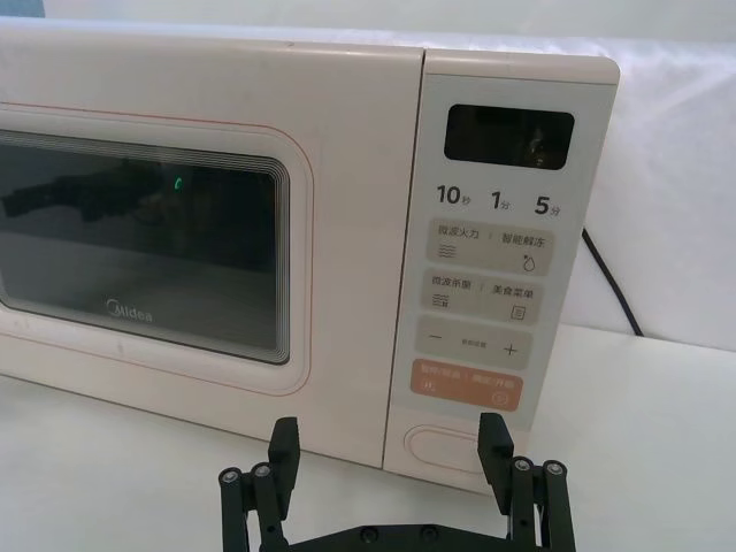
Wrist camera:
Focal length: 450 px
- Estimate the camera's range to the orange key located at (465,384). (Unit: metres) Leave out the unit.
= 0.237
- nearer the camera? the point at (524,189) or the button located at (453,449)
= point at (524,189)
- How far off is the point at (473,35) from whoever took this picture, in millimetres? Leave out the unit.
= 438
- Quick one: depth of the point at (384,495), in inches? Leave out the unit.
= 11.1
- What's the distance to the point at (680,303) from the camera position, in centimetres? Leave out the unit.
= 47.6
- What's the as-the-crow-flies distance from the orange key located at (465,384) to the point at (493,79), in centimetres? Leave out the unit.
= 14.7
